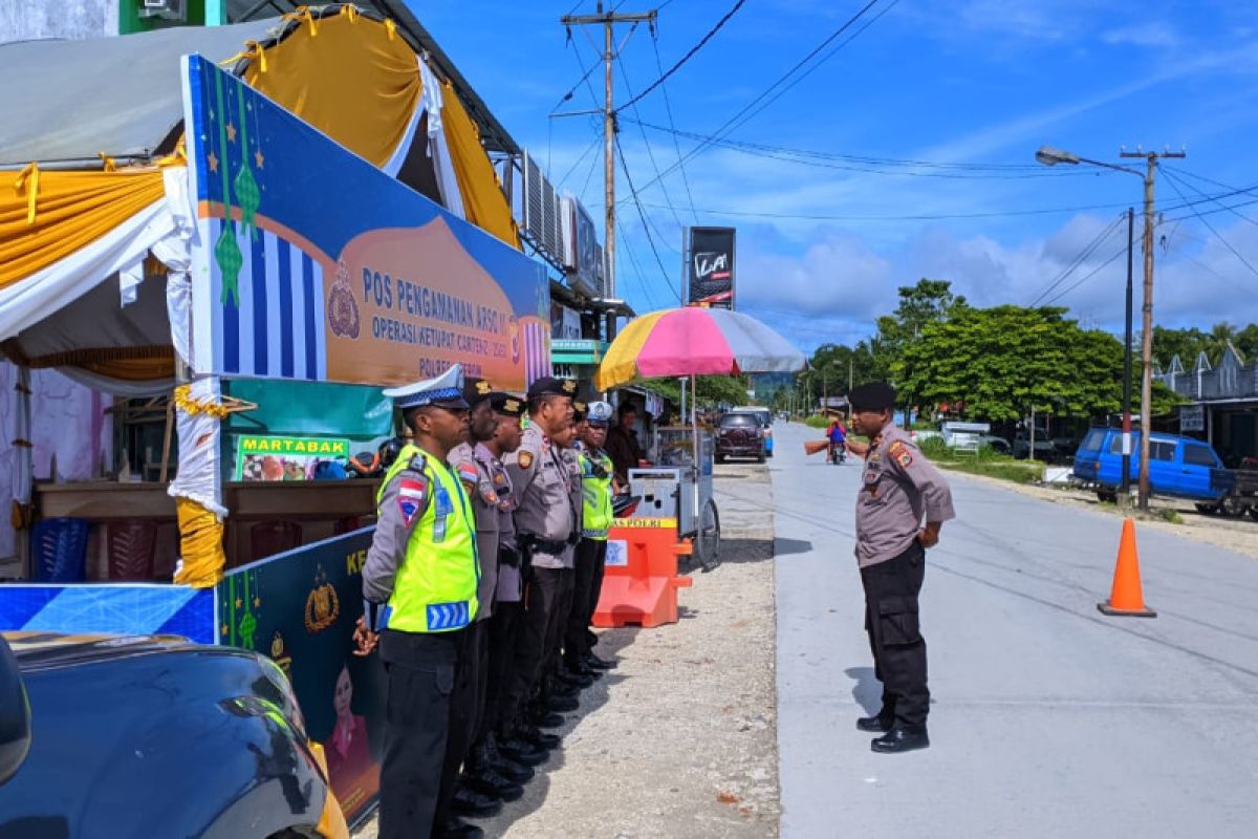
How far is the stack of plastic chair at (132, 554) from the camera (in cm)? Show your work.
Opposite edges: (131, 519), (131, 581)
Physical size: about 32.1 cm
Apparent size = 581 - 519 = 62 px
Focal length: about 1000 px
Depth = focal length * physical size / apparent size = 1000 * 32.1 / 62 = 517.7 cm
